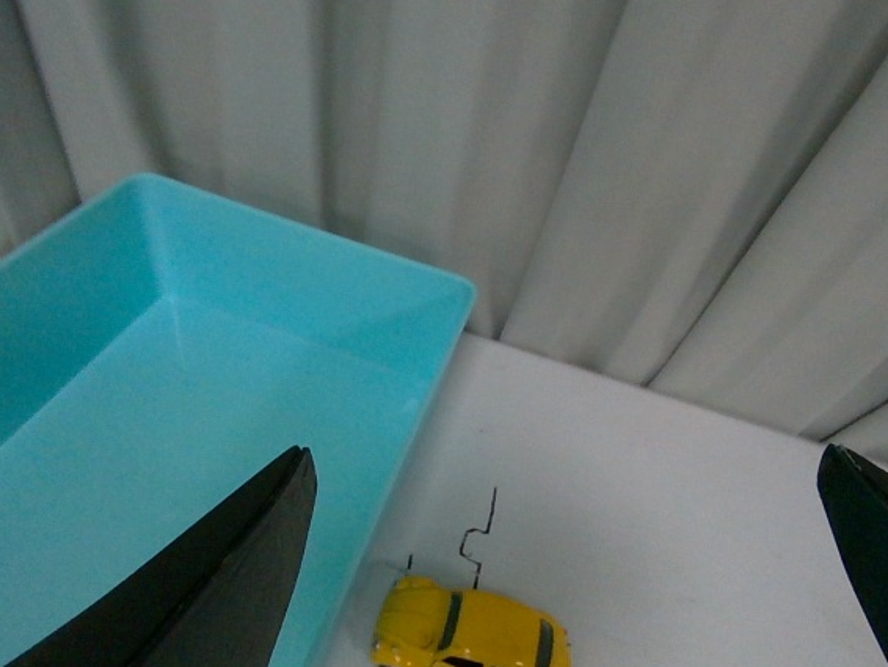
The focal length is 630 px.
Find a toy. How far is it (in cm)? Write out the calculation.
Location: (474, 642)
Edges: (379, 620), (570, 663)
Size in pixels = √((570 - 379)² + (663 - 620)²) = 196 px
Actual size ≈ 10.3 cm
Distance from the camera = focal length × actual size / size in pixels = 630 × 10.3 / 196 = 33.1 cm
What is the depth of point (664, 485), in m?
0.455
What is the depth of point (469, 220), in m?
0.419
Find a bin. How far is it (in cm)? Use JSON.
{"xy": [316, 240], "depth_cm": 40.2}
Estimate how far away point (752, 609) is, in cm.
40.1
